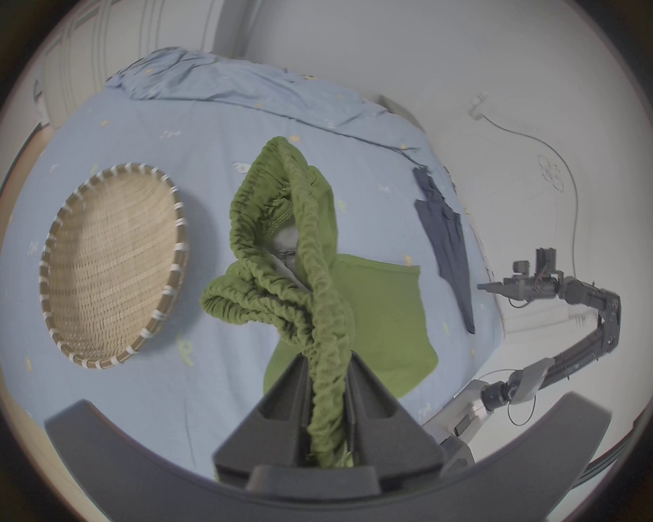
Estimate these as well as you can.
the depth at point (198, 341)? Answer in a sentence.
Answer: From the viewpoint of this photo, point (198, 341) is 20.3 cm away.
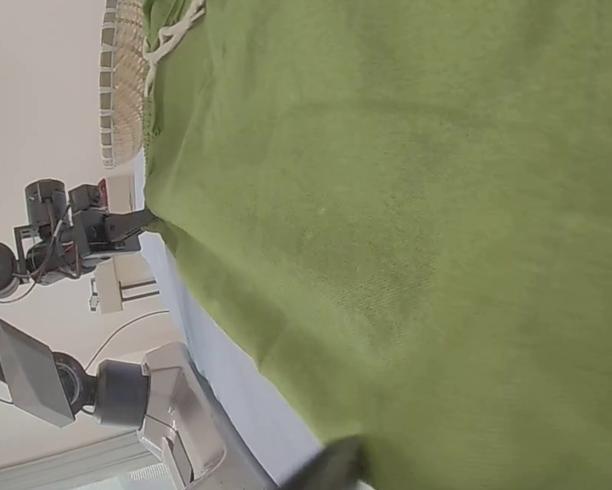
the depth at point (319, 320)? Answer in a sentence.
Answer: From the viewpoint of this photo, point (319, 320) is 15.8 cm away.
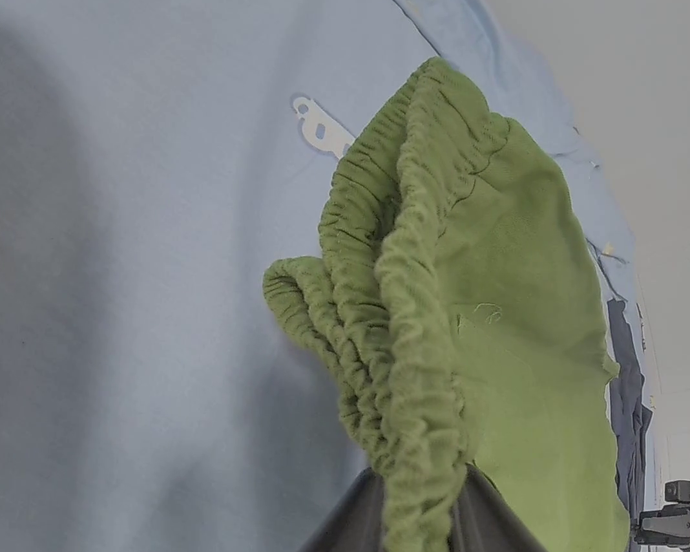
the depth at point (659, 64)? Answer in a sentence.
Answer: From the viewpoint of this photo, point (659, 64) is 85.8 cm away.
